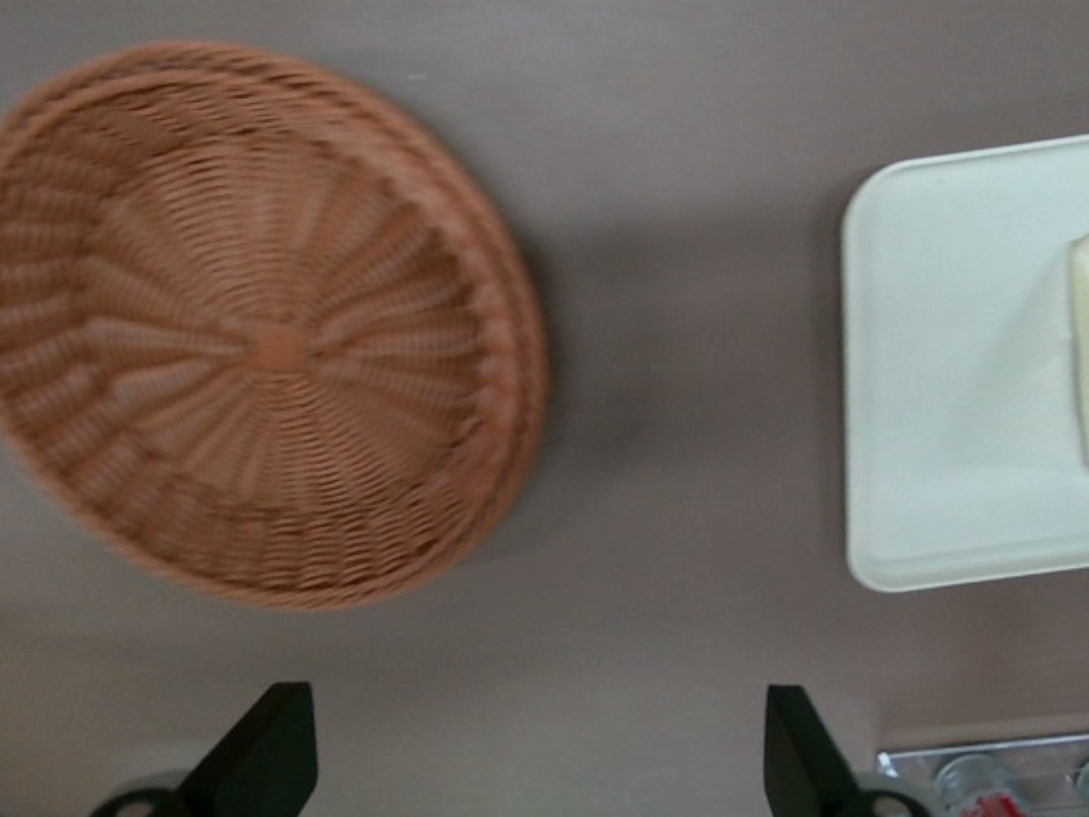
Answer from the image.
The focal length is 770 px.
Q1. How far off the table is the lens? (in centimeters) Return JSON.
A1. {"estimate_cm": 42.3}

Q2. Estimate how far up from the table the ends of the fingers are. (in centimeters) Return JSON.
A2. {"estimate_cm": 29.6}

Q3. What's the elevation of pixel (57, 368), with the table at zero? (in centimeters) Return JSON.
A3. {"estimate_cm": 2.8}

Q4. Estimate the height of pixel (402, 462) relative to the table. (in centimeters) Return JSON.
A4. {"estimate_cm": 1.6}

